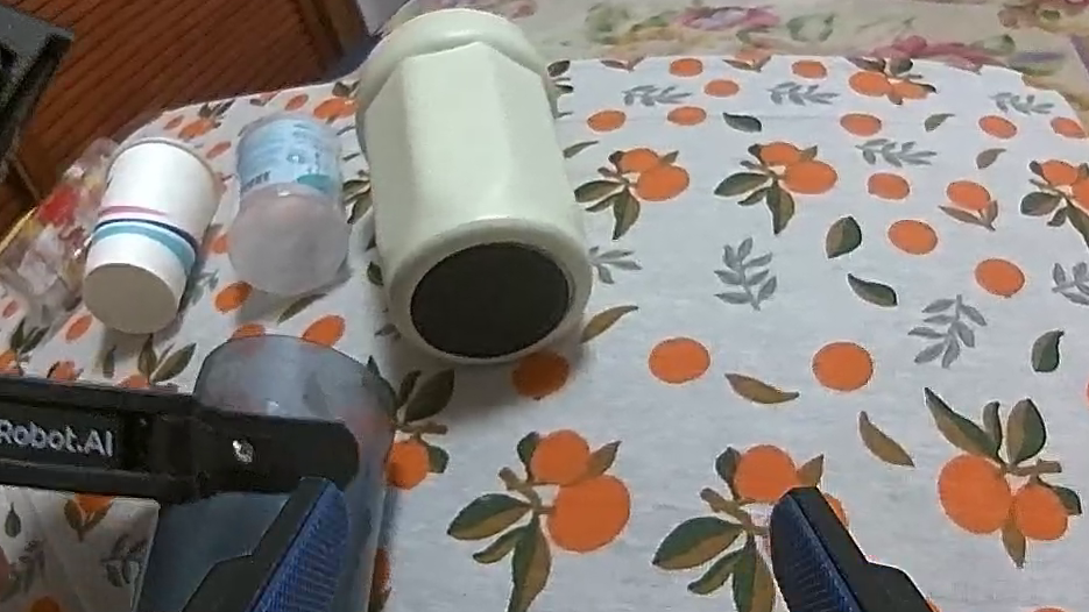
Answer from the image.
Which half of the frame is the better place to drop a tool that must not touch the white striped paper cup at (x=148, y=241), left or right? right
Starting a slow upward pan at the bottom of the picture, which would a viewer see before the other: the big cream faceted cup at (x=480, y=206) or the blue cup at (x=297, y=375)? the blue cup
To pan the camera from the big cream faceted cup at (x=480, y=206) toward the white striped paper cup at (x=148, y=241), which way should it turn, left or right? left
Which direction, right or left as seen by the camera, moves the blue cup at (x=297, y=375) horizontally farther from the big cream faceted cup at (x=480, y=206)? left
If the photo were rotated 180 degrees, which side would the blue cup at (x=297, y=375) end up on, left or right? right
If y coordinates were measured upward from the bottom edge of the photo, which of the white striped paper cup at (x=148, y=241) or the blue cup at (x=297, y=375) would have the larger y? the white striped paper cup
